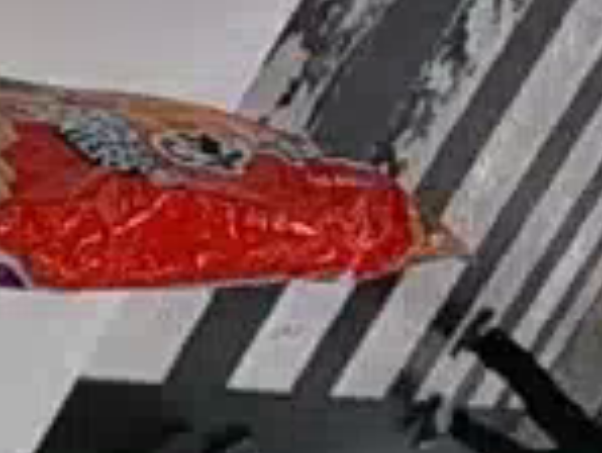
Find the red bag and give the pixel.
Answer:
[195,224]

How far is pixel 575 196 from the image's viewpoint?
14.181 ft

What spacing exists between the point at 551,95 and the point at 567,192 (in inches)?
37.50

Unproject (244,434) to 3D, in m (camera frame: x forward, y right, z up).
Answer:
(2.746, -0.181, -0.651)

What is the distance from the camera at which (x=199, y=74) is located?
1.706ft

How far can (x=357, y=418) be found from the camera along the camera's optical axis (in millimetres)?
3531

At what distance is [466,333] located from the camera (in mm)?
4086

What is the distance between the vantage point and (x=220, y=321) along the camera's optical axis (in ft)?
7.442

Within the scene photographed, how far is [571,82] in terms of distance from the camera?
3.446 m

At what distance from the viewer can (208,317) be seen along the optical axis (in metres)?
2.211

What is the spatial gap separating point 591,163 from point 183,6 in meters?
4.041

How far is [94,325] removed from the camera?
1.857 ft

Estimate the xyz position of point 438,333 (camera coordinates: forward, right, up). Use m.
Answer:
(3.759, 0.575, -0.453)

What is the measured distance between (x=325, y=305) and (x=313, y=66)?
0.946 m
